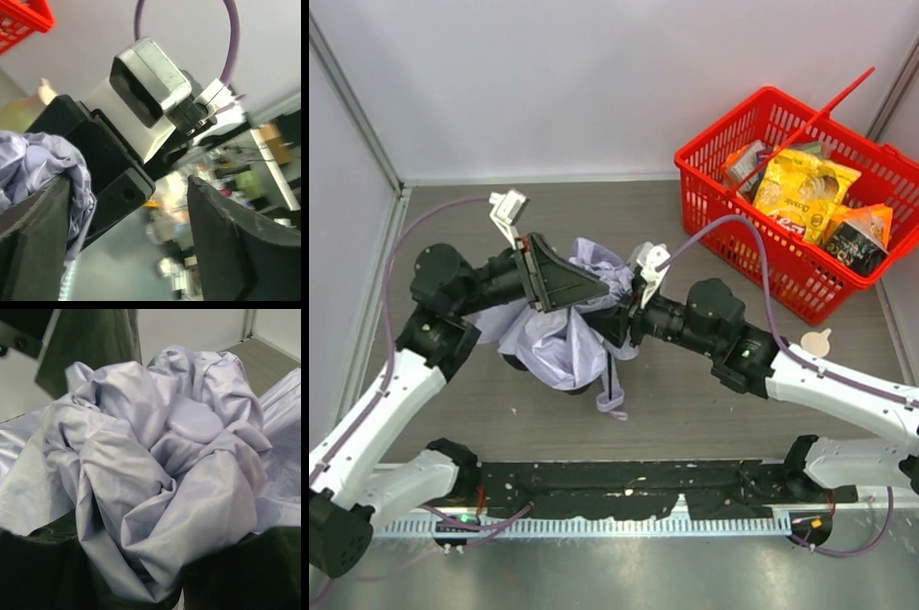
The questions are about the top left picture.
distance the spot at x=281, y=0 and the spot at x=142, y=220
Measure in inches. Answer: approx 27.5 in
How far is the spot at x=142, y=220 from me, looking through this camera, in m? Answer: Estimated at 0.936 m.
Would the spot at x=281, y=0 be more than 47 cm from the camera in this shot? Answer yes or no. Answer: yes
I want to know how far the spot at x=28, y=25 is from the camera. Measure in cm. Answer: Somewhere near 47.7 cm.
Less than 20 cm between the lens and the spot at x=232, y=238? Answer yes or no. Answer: yes
